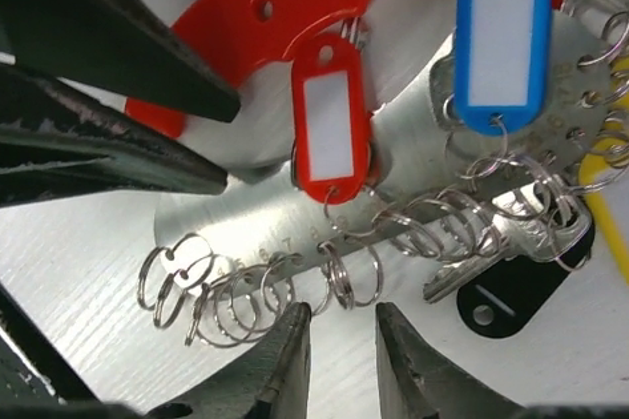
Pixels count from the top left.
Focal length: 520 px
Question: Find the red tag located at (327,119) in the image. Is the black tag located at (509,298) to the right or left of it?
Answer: right

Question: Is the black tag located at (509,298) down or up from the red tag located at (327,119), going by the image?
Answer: down

